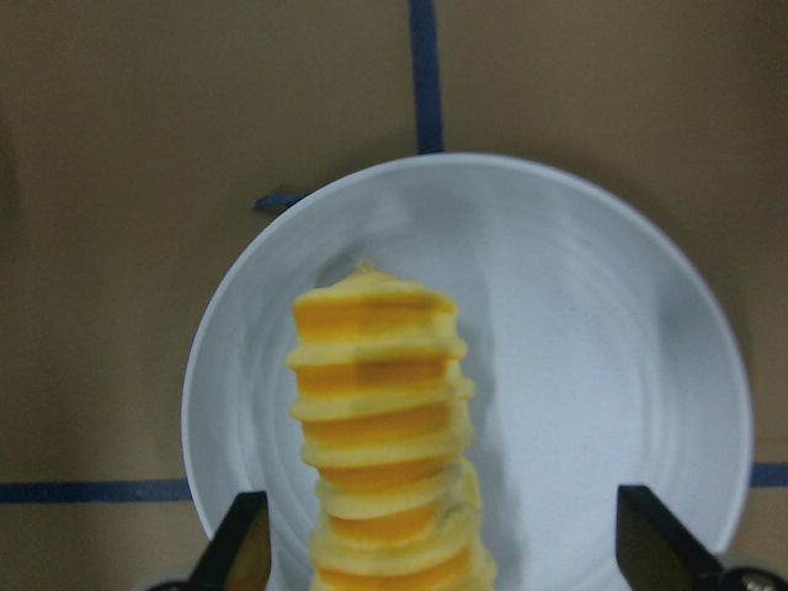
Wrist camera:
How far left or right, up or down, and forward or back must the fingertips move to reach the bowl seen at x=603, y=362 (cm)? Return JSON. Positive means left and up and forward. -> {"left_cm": -6.6, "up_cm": 2.6, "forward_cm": 5.8}
